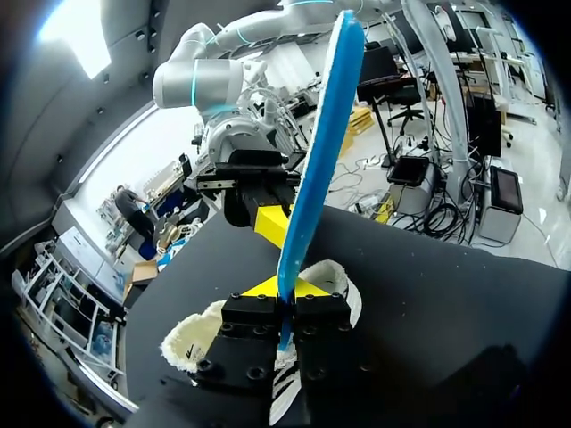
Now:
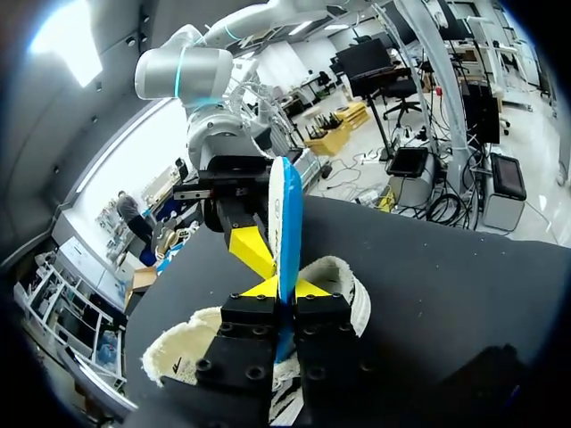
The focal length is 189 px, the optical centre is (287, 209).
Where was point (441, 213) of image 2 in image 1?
[438, 222]
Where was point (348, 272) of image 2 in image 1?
[343, 276]
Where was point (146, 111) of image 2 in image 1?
[152, 105]
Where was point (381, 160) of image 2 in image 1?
[383, 167]
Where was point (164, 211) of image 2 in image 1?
[166, 206]
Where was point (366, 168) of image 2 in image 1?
[367, 174]
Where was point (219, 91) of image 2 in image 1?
[233, 99]
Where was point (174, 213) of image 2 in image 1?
[177, 209]
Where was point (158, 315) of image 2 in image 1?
[161, 308]
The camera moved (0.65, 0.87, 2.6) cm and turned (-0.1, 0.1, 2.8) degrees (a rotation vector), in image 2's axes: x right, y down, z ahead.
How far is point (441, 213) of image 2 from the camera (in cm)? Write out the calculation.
In image 1: (438, 222)
Lens distortion: too large to triangulate
Depth by eye: about 74.3 cm
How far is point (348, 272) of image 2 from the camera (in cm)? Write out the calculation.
In image 1: (343, 276)
Lens distortion: too large to triangulate
Depth by eye: about 13.8 cm
